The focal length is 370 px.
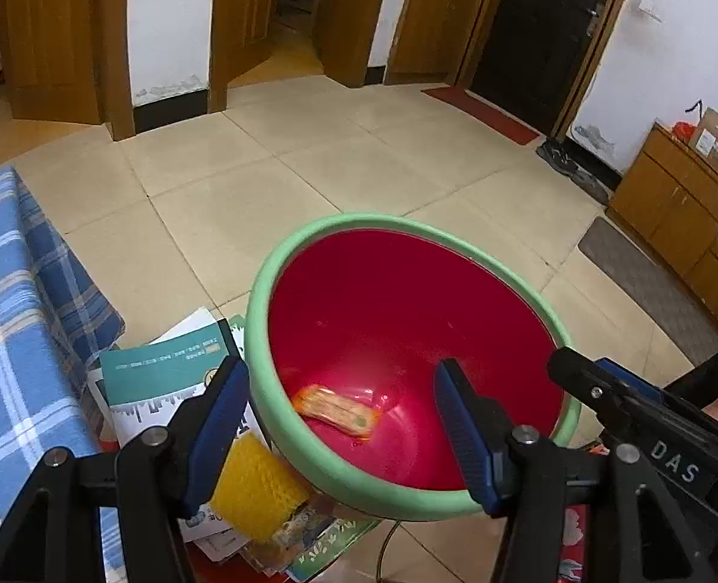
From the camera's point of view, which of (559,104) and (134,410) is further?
(559,104)

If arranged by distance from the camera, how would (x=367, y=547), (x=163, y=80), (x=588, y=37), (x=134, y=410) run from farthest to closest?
(x=588, y=37) → (x=163, y=80) → (x=367, y=547) → (x=134, y=410)

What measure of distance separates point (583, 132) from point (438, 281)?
7.549 ft

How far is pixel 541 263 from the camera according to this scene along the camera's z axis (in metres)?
1.193

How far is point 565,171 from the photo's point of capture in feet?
5.813

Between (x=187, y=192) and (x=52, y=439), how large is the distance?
109.1 cm

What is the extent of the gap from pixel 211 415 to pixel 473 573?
0.761m

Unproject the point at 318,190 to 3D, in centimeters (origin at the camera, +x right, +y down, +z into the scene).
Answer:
(-13.4, -33.8, 119.2)

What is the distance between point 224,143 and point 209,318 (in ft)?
3.464

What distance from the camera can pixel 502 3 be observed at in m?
1.881

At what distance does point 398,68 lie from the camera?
202.5cm

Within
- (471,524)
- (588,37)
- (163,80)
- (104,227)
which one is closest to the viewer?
(471,524)

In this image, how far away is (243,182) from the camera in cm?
113.6

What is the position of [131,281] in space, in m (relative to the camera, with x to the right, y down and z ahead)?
(-0.571, -0.017, 0.800)

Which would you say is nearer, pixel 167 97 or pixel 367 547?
pixel 367 547

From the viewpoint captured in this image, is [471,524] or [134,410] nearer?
[134,410]

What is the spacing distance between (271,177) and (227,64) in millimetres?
657

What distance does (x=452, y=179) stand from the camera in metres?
1.433

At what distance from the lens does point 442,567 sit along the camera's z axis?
0.554 metres

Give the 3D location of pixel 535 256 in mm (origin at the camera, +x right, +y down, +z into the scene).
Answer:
(636, -118, 1212)

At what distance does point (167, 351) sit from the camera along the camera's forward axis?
432 mm

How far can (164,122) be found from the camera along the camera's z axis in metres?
1.274

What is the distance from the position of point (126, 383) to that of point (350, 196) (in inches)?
37.90
